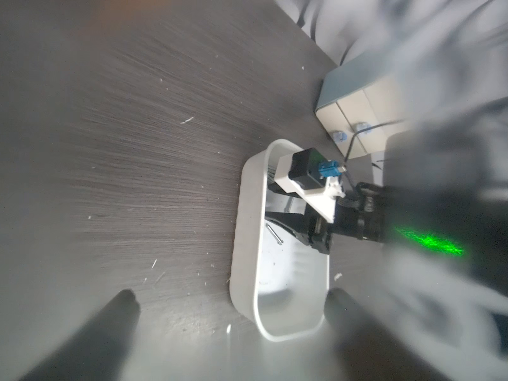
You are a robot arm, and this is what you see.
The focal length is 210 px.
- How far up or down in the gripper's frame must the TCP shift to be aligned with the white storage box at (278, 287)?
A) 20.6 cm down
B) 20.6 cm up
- A)
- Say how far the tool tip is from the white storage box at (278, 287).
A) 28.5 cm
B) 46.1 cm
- A)
